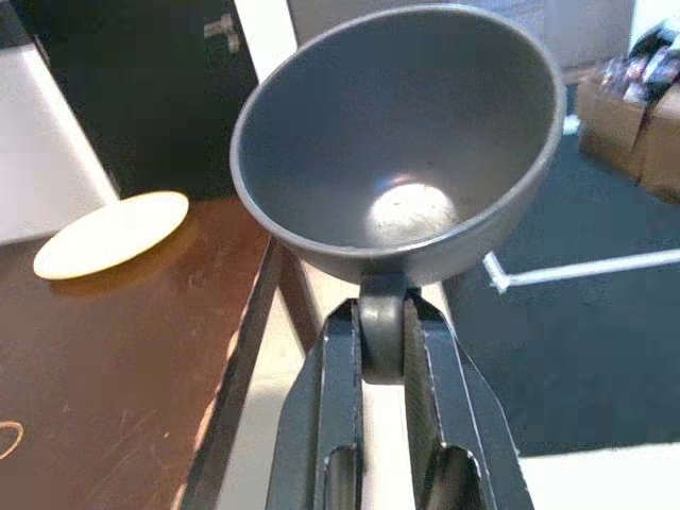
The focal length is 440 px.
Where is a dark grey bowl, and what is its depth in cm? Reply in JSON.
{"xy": [393, 151], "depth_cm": 17.8}
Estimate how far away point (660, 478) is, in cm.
77.5
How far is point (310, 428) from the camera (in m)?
0.070
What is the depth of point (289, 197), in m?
0.157
